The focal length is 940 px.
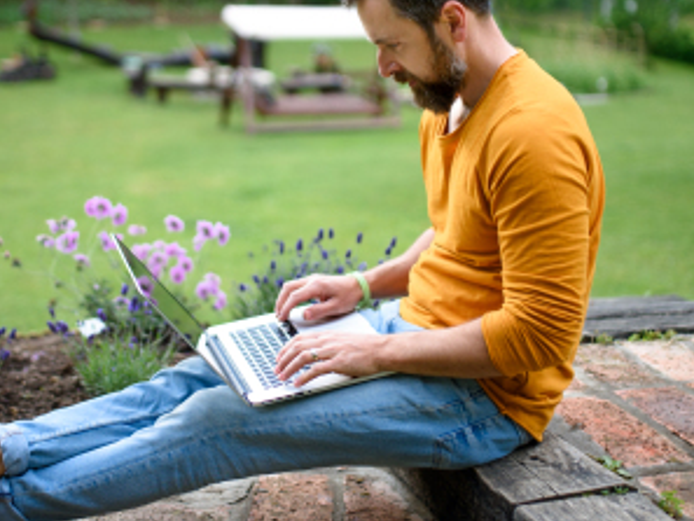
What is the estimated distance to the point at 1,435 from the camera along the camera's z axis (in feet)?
7.13

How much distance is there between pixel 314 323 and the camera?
8.13 feet

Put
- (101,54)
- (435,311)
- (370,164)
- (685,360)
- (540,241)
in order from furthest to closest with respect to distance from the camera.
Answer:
(101,54)
(370,164)
(685,360)
(435,311)
(540,241)

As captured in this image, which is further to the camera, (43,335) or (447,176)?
(43,335)

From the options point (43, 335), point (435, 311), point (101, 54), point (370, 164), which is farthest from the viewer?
point (101, 54)

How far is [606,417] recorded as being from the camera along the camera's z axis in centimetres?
276

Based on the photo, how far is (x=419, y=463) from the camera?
223cm

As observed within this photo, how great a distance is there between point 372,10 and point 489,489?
112 centimetres

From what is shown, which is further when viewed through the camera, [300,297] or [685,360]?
[685,360]

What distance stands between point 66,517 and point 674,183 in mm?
9003

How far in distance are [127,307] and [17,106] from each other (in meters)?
11.5

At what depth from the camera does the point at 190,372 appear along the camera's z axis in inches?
95.5

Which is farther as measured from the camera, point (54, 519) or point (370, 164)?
point (370, 164)

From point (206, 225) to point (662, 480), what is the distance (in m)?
2.05

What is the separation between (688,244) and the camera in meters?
7.73

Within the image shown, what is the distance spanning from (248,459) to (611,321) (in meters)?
1.89

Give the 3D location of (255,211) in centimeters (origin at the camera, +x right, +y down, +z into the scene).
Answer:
(-85, -46, 859)

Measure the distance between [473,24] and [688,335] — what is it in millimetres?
1850

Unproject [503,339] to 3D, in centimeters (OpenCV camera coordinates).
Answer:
(33, 17, 204)

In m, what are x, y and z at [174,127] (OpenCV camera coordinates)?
(-2.46, -1.89, 13.08)

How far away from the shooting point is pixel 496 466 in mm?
2264

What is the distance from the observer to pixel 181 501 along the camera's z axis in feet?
8.36

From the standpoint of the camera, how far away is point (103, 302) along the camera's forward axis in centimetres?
373
